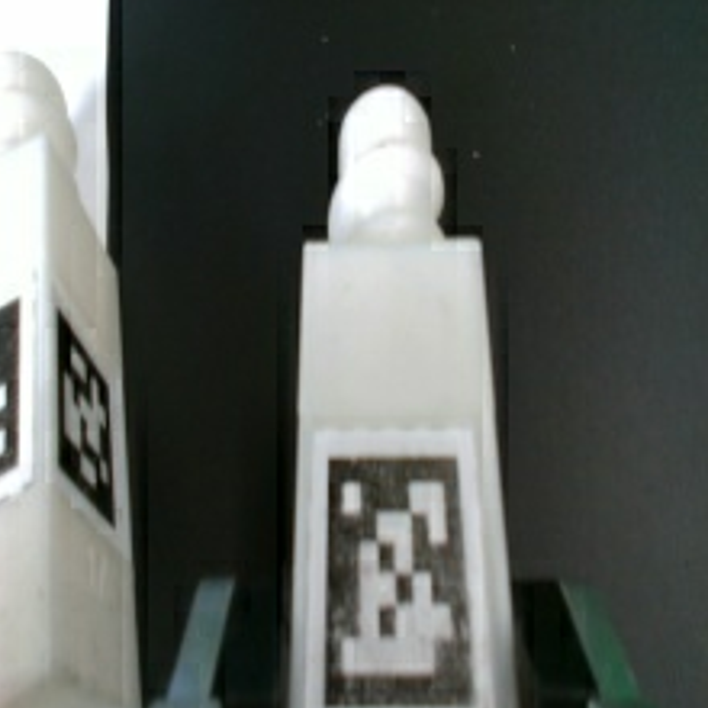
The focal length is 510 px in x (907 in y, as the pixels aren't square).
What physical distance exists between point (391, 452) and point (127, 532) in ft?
0.230

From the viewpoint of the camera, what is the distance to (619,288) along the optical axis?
115mm

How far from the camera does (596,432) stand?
10.7cm

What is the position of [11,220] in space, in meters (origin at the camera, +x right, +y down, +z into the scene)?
(-0.068, -0.015, 0.101)

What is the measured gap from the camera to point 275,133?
139 millimetres

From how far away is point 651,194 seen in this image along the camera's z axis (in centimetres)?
12.0

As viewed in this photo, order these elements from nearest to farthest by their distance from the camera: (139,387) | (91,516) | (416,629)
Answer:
1. (416,629)
2. (91,516)
3. (139,387)

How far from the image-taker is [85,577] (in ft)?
0.300

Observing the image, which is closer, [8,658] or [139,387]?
[8,658]

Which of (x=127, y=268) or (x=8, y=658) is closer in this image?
(x=8, y=658)

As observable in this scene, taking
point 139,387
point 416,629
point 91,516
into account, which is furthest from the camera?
point 139,387

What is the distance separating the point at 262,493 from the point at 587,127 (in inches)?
3.71

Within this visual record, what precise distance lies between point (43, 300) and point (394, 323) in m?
0.068

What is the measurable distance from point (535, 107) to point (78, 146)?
126 mm

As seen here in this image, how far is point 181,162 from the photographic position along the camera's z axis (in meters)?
0.140

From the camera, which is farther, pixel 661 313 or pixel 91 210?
pixel 91 210

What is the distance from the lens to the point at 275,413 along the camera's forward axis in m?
0.116

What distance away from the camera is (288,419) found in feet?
0.379

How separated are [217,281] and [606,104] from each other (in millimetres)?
102

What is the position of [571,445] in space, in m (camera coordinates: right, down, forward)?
(0.046, 0.011, 0.106)

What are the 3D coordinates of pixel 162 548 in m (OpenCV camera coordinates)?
(-0.041, 0.024, 0.111)

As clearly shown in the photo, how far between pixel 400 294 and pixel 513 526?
0.045 m

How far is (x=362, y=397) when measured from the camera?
71 millimetres
